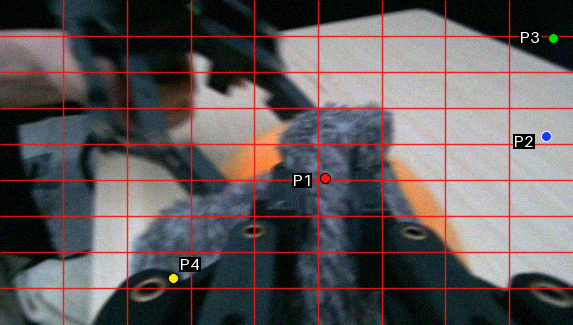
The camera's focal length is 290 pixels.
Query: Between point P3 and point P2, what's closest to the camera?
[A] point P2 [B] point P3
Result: A
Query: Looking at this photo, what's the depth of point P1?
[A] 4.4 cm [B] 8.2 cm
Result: B
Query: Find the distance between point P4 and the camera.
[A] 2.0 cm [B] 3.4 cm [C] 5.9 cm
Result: C
